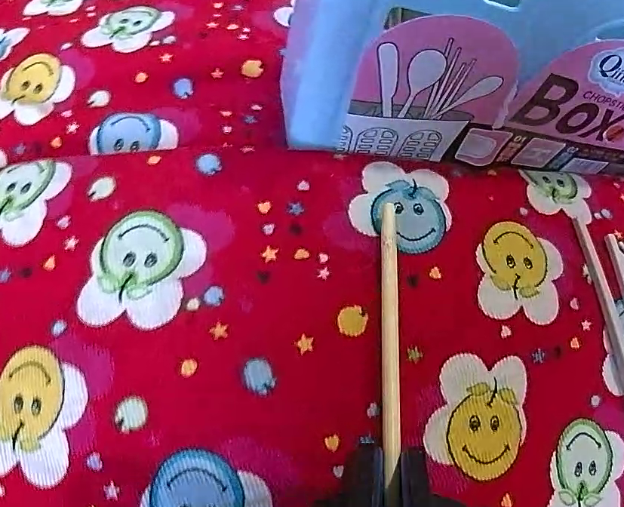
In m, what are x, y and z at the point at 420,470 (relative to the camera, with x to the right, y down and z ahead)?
(0.024, 0.050, 0.097)

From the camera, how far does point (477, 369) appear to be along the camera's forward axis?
0.430ft

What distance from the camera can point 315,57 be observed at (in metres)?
0.137

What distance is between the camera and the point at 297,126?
0.167 metres

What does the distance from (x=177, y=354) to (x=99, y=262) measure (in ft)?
0.129

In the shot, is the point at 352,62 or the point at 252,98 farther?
the point at 252,98

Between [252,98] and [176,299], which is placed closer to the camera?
[176,299]

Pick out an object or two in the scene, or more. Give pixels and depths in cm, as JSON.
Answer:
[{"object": "red smiley-print cloth", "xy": [103, 312], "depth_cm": 12.5}, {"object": "wooden chopstick", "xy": [389, 312], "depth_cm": 13.1}]

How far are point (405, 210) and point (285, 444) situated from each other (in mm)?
84

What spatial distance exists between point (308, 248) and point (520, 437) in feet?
0.287

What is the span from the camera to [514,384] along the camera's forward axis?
131mm

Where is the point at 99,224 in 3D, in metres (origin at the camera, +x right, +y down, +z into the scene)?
(-0.068, -0.012, 0.138)

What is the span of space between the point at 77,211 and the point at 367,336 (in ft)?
0.333

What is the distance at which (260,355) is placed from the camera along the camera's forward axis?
0.125 meters

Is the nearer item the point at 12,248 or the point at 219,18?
the point at 12,248

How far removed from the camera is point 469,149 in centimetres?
16.8

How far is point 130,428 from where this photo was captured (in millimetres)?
111

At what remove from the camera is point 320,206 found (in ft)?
0.494
